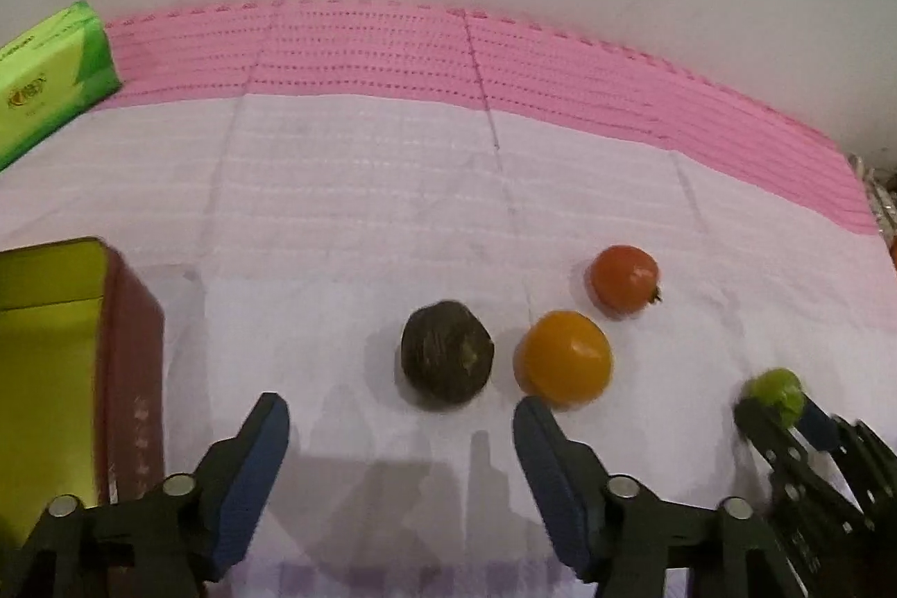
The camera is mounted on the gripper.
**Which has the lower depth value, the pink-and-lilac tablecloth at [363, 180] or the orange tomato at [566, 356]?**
The orange tomato.

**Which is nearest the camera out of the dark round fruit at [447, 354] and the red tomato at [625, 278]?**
The dark round fruit.

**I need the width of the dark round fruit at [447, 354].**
1.5 inches.

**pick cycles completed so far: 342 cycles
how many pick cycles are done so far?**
342 pick cycles have been completed so far.

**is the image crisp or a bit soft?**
a bit soft and grainy

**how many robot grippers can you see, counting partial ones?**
two

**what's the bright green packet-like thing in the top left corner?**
looks like a tissue pack

